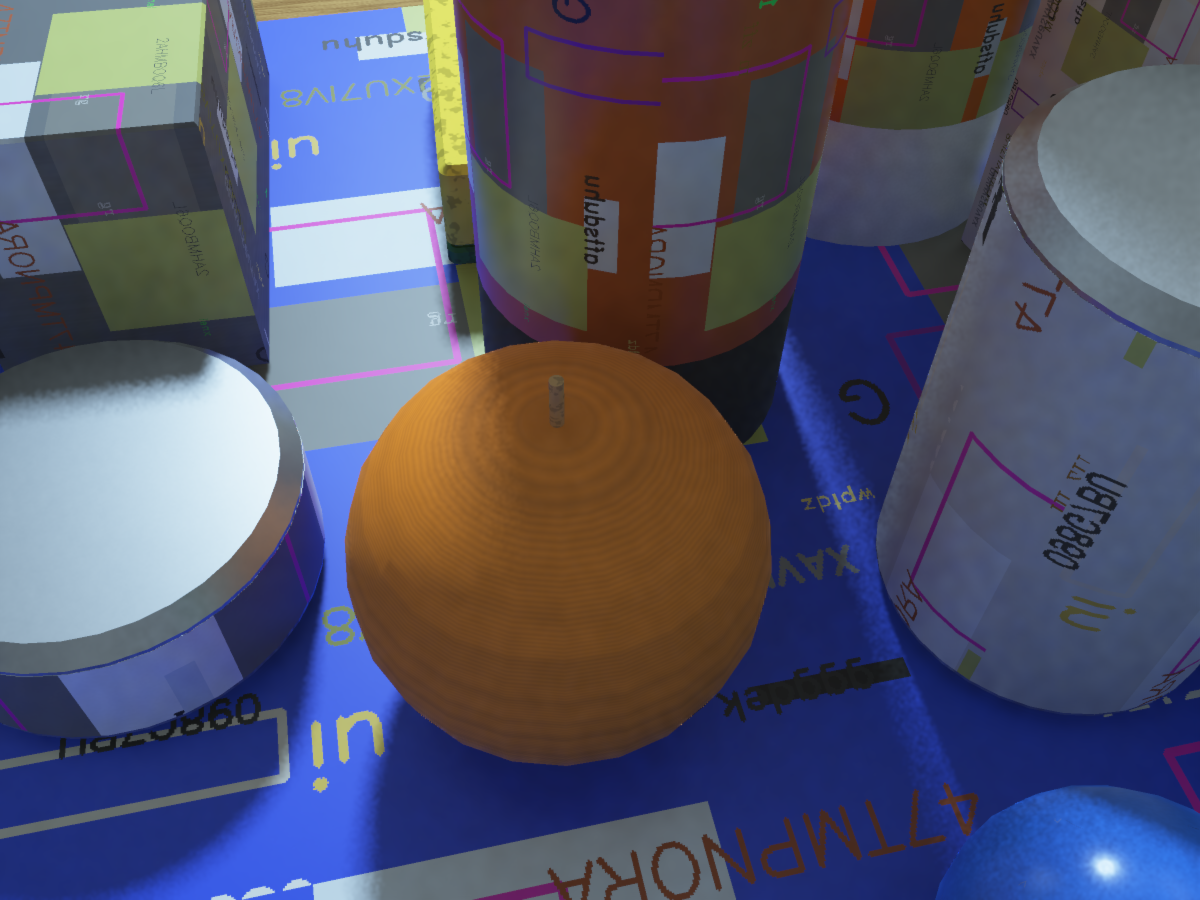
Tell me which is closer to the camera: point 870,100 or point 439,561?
point 439,561

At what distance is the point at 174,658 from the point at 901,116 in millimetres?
219

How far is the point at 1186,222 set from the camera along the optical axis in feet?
0.561

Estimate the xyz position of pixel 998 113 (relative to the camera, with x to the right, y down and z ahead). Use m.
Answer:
(0.108, -0.091, 0.312)

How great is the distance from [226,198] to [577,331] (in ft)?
0.301

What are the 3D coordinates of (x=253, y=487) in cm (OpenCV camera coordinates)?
(-7.0, 0.8, 23.1)

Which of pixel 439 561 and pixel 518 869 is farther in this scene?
pixel 518 869

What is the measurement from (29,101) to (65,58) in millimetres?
17

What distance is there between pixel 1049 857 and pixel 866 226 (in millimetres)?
201

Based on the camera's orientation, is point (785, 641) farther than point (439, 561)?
Yes

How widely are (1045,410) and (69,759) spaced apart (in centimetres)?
19.6

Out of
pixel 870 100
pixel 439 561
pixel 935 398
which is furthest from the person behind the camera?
pixel 870 100

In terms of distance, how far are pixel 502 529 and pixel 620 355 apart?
45 millimetres

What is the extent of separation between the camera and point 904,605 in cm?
24.6

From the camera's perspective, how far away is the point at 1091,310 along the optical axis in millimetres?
167

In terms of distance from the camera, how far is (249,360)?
297 mm

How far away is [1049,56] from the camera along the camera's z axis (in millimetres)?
280

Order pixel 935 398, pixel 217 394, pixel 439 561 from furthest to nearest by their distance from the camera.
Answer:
pixel 217 394 → pixel 935 398 → pixel 439 561

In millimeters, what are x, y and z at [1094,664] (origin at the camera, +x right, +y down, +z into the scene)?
(95, 41, 219)

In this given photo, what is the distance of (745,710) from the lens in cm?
24.0

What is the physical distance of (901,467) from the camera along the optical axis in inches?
9.51

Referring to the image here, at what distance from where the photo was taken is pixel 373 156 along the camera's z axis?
35.7cm

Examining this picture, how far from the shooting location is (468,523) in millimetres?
184
